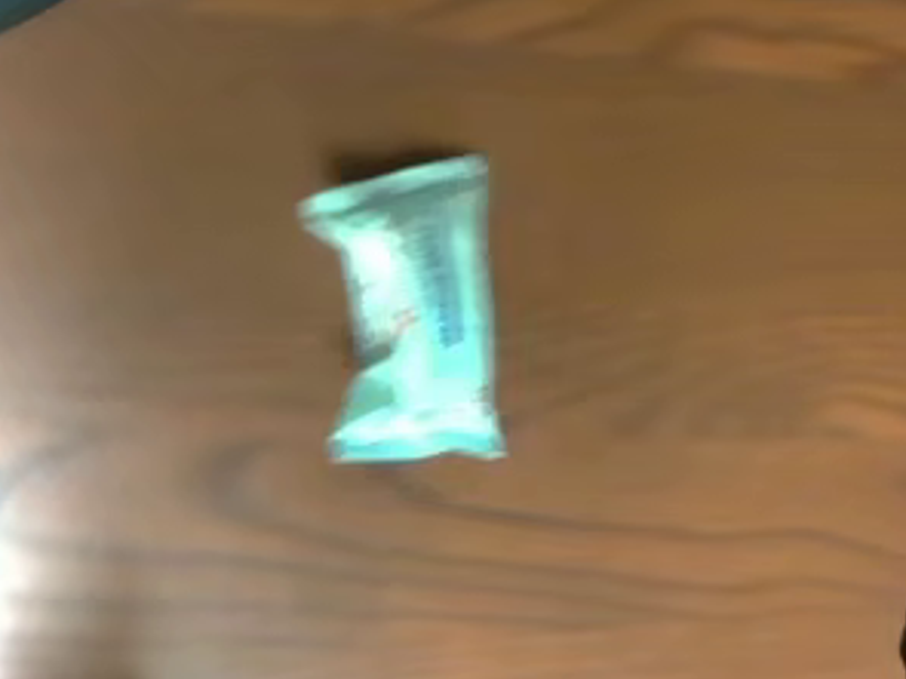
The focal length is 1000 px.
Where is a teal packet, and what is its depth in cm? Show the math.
Position in the image: (400, 222)
Opposite edges: (393, 174), (409, 459)
Size in the image = sqrt((409 - 393)^2 + (459 - 174)^2) = 285 px
True size ≈ 11.8 cm
Distance = focal length * true size / size in the image = 1000 * 11.8 / 285 = 41.4 cm
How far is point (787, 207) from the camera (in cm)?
49.2
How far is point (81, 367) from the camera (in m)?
0.411
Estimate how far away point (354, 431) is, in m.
0.400
